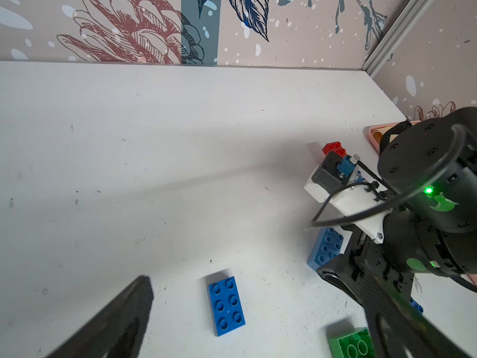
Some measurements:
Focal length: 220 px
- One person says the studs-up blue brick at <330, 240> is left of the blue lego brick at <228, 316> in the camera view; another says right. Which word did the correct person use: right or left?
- Right
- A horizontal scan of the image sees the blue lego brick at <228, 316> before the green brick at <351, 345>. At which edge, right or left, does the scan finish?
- Right
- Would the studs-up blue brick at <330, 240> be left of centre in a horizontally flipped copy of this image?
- Yes
